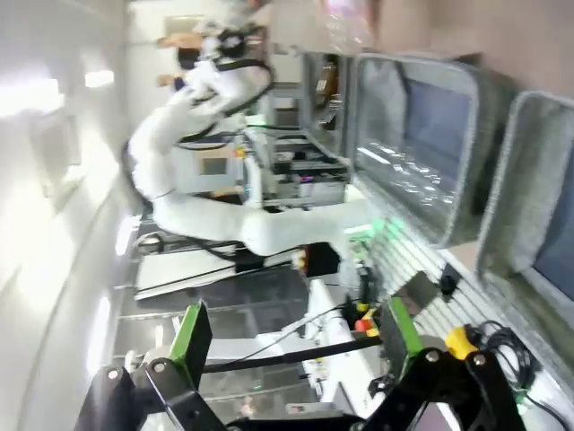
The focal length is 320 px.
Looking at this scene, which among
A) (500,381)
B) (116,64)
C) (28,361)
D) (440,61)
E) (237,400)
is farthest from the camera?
(116,64)

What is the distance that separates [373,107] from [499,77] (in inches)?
10.38

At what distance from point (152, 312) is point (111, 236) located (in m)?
1.135

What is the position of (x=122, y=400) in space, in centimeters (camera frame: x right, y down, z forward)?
(-5.1, 5.4, 8.0)

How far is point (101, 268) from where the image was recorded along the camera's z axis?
3.234m

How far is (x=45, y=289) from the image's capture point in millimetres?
1966

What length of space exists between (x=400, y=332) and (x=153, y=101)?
5678 mm

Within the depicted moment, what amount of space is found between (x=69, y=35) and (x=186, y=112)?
309.0cm

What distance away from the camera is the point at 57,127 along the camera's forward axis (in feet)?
7.859

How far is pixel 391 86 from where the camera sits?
50.2 cm

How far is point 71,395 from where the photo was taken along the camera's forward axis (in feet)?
6.417

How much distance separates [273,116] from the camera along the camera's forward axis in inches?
84.17

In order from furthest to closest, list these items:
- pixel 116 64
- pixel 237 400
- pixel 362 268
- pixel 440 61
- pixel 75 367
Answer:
pixel 116 64 > pixel 237 400 > pixel 75 367 > pixel 362 268 > pixel 440 61

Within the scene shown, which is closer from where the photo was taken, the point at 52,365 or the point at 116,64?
the point at 52,365

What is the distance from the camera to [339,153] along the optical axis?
634 mm

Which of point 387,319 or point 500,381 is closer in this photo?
point 500,381

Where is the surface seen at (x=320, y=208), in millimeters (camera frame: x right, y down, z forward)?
(97, -40, 954)

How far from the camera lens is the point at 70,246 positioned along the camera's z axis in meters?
2.544

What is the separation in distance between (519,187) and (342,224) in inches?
26.06

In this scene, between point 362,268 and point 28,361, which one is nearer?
point 362,268

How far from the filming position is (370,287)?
1.004m

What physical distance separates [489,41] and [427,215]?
26.8 centimetres

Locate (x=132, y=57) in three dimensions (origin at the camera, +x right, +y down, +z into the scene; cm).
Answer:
(-253.7, -268.2, 441.6)
